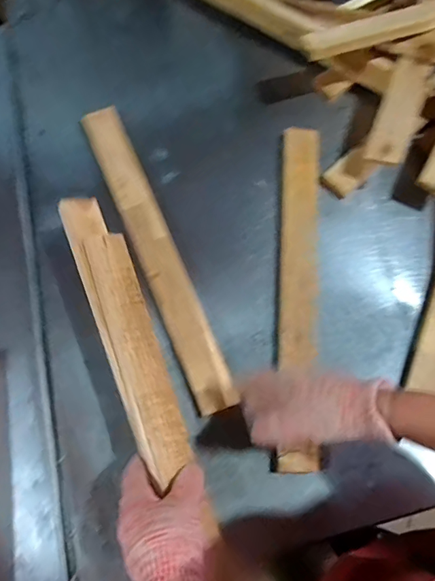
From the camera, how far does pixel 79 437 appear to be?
22.48 inches

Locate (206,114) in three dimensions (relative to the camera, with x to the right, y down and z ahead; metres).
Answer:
(-0.019, -0.295, 0.754)

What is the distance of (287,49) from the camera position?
786 millimetres

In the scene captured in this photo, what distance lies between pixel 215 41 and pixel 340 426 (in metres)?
0.70

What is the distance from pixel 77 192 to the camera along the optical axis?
0.68 m

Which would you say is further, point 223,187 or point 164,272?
point 223,187

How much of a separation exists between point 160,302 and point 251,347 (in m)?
0.14

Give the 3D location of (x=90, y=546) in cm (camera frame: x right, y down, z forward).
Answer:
(-14.9, 30.0, 52.7)

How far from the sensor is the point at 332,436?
0.43 m

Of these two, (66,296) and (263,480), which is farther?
(66,296)

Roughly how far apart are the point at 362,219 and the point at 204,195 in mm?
247

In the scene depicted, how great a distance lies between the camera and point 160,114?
75.7cm

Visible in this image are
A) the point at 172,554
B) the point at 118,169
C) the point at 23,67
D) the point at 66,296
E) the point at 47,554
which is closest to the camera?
the point at 172,554

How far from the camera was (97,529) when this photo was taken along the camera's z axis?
1.754 feet

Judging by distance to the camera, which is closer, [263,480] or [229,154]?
[263,480]

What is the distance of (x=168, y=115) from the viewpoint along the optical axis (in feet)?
2.48

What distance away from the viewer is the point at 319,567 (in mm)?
1076

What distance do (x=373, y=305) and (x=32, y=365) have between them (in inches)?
18.78

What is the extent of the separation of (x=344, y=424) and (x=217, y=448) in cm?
21.4

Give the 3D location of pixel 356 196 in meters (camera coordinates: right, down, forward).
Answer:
(0.218, -0.146, 0.704)

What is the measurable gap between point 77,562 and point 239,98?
713 millimetres

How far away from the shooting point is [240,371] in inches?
23.17

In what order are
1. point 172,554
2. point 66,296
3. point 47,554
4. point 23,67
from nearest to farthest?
point 172,554
point 47,554
point 66,296
point 23,67
